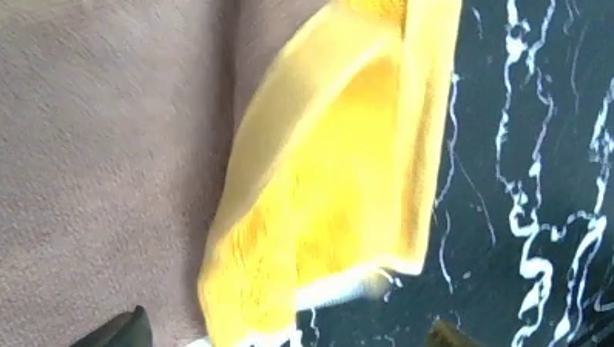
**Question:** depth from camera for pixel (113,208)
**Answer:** 16.9 cm

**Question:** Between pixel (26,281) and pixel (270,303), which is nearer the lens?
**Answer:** pixel (26,281)

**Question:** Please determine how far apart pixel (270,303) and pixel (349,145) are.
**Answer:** 5.5 cm

